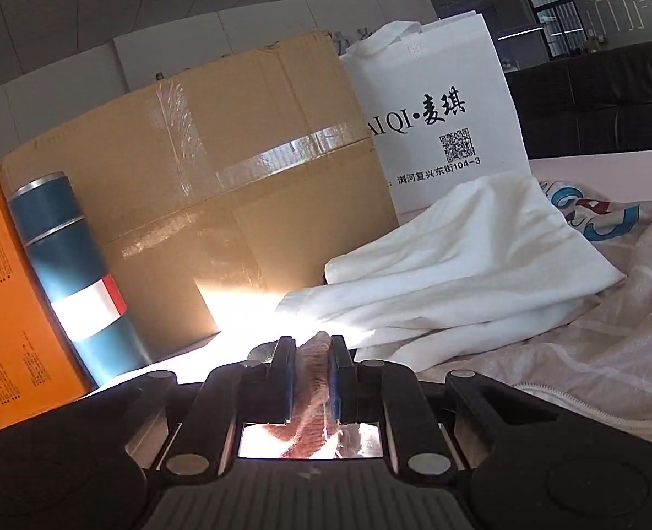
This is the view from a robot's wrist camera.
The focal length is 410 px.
Measured from the camera, point column 75, row 28 is 263.9 centimetres away.
Checking point column 101, row 268 against point column 509, row 282, the farther from the camera turns out to be point column 101, row 268.
Comparing point column 87, row 254 and point column 234, row 217, the more distant object is point column 234, row 217.
From point column 101, row 268 to point column 509, row 282 it is 33.0 centimetres.
Between point column 159, row 258 and point column 371, row 334, the one that comes first in depth is point column 371, row 334.
